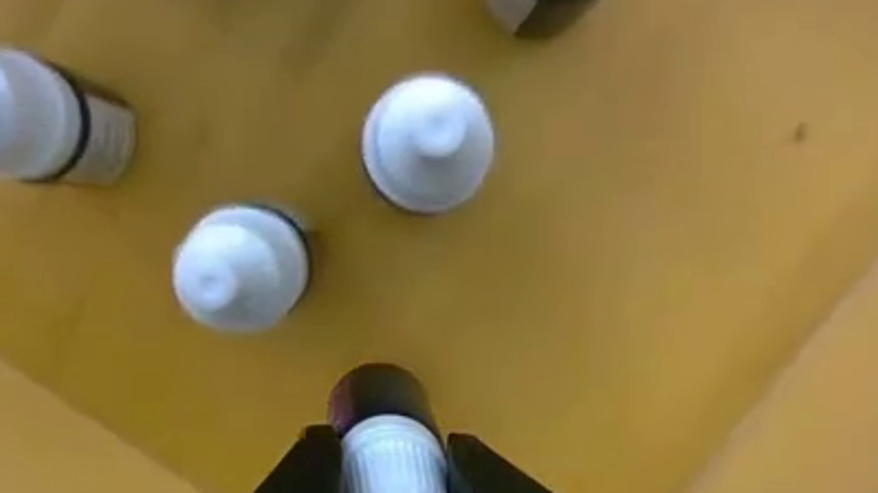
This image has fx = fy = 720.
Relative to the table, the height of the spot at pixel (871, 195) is zero centimetres.
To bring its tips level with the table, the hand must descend three centimetres.
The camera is thirteen centimetres above the table.
